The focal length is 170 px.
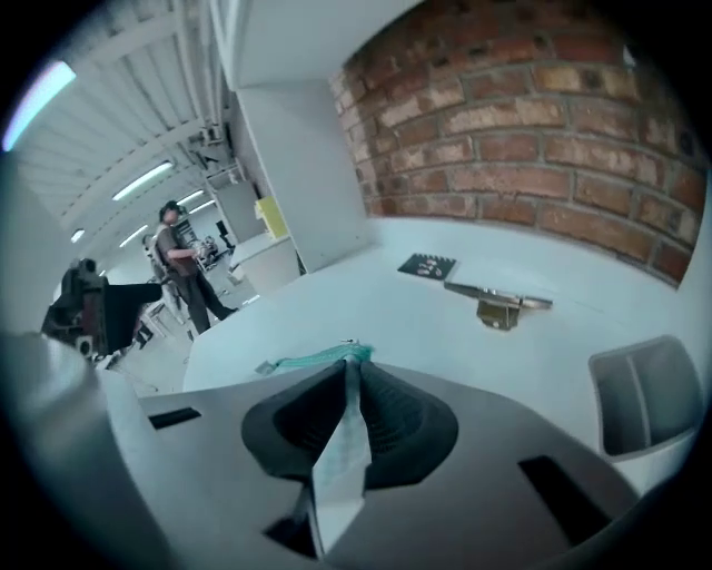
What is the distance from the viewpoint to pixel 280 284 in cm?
126.1

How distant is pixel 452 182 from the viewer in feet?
1.019

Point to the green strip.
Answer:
[317,357]

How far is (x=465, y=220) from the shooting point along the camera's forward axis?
1.092 ft

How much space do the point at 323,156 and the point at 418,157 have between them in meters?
0.242

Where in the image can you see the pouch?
(339,446)

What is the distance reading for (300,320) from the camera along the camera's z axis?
0.978 ft

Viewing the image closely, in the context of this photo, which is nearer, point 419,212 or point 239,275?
point 419,212

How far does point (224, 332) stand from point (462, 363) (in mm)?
459

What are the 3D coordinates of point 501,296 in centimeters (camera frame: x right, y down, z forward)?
(19.3, 2.1, 18.0)

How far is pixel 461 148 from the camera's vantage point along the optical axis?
0.253 metres

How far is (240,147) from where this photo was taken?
1.747m

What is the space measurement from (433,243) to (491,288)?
16.1 centimetres

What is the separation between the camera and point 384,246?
47.5cm

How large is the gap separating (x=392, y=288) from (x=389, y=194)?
328 millimetres

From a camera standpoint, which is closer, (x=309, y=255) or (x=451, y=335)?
(x=451, y=335)

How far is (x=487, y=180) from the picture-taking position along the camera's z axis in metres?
0.250

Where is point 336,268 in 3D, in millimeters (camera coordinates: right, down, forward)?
(-50, -31, 437)

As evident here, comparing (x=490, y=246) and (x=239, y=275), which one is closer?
(x=490, y=246)
